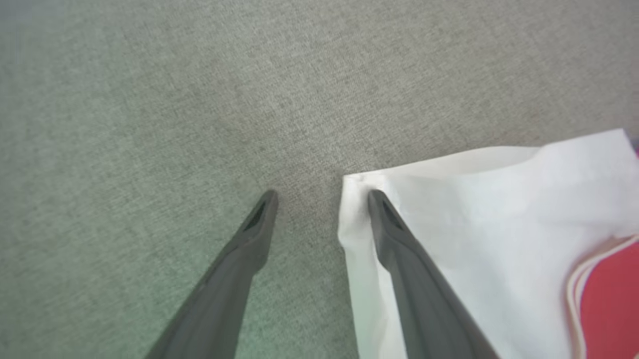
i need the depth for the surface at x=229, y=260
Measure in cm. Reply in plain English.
From the lens, the surface at x=229, y=260 is about 7.2 cm away.
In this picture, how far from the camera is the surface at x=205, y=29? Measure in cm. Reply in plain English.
The distance from the camera to the surface at x=205, y=29 is 10.8 cm.
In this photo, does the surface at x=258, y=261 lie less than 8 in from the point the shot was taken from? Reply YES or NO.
YES
